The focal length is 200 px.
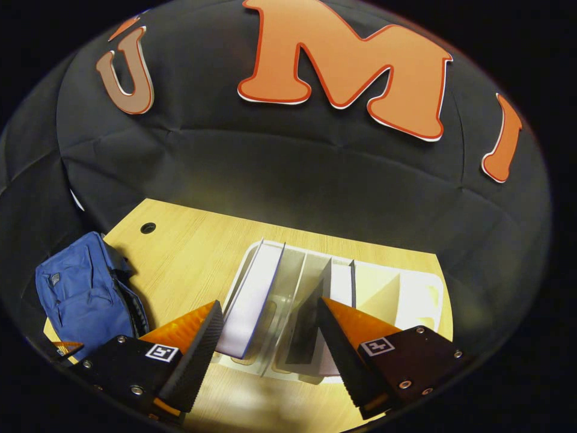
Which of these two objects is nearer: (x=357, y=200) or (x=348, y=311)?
(x=348, y=311)

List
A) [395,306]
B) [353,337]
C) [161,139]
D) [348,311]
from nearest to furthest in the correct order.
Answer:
[353,337] → [348,311] → [395,306] → [161,139]

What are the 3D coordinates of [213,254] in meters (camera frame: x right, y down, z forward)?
(-0.191, 0.109, 0.460)

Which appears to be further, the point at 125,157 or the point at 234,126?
the point at 125,157

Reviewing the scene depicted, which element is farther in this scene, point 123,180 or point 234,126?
point 123,180

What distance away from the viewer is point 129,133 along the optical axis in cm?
34.2

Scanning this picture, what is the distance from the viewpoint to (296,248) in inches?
11.07

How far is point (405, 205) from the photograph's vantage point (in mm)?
415

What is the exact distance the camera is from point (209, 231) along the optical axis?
519 millimetres

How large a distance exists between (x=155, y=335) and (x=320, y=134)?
377 millimetres

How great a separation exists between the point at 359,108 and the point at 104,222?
92.3 centimetres

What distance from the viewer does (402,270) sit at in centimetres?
27.1

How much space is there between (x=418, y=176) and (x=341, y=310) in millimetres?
370

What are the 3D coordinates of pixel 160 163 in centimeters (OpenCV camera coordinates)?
(-34.4, -17.1, 42.8)

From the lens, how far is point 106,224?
523mm

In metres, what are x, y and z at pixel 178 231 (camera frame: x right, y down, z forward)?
(-0.318, 0.050, 0.500)

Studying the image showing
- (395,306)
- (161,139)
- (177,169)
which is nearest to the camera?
(395,306)

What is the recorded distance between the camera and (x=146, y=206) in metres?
0.567

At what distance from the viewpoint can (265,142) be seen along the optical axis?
13.91 inches

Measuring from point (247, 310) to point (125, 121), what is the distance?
561 millimetres

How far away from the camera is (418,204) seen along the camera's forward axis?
40.2cm

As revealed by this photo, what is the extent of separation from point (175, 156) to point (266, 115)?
26.7 cm

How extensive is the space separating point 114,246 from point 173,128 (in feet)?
1.414
